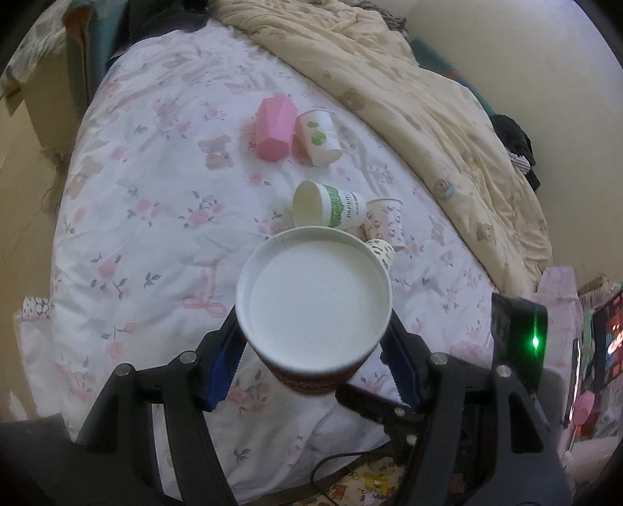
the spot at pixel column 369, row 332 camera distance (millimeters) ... 74
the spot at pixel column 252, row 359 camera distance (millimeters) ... 224
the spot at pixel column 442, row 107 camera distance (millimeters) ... 626
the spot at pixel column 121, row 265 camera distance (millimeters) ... 192
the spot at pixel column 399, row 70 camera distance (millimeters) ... 668
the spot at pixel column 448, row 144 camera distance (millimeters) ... 558
